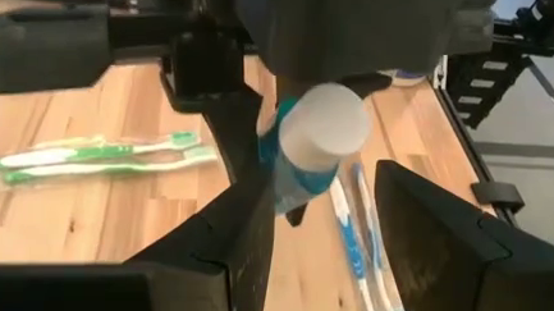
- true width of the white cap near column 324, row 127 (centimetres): 2.7
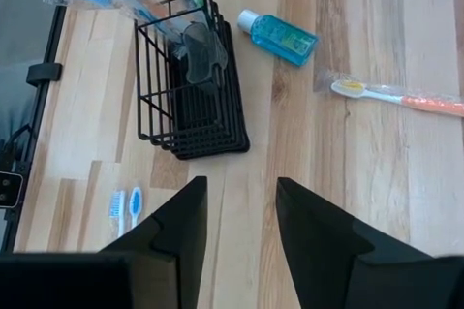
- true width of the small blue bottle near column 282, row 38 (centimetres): 3.5
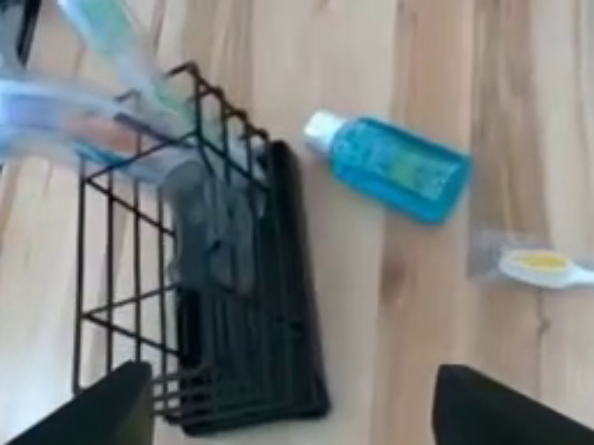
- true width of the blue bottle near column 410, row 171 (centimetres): 3.6
